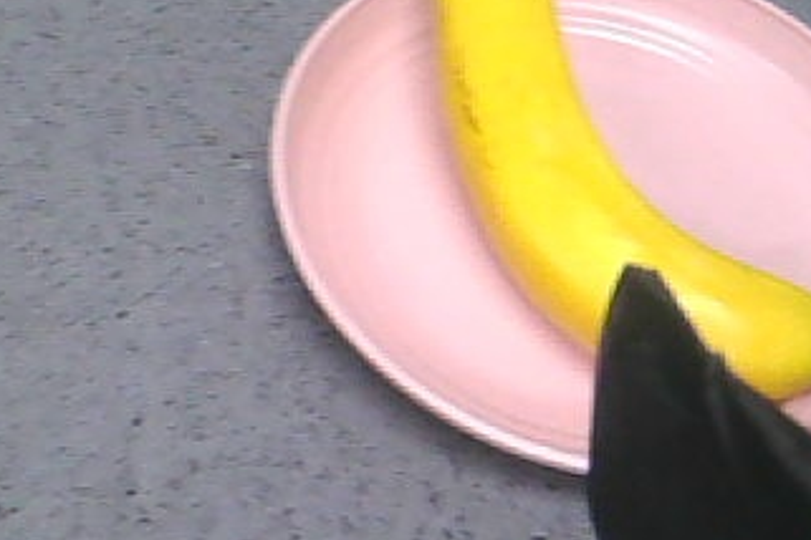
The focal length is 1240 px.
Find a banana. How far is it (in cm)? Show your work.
Position in the image: (564, 215)
Endpoints: (438, 13), (810, 387)
Size in pixels = sqrt((810 - 438)**2 + (387 - 13)**2) = 528 px
Physical size ~ 14.6 cm
Depth = focal length * physical size / size in pixels = 1240 * 14.6 / 528 = 34.3 cm
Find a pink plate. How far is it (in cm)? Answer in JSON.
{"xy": [726, 107], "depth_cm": 40.8}
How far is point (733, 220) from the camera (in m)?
0.380
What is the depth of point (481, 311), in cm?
35.2
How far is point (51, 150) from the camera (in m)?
0.384
